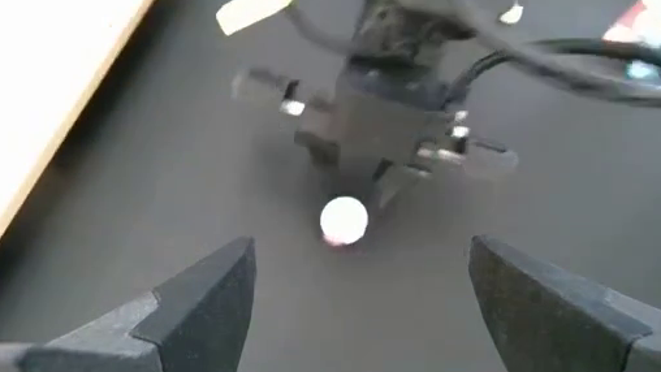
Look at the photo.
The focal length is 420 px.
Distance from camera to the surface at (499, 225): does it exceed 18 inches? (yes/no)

No

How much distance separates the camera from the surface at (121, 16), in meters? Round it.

Close to 0.33 meters.

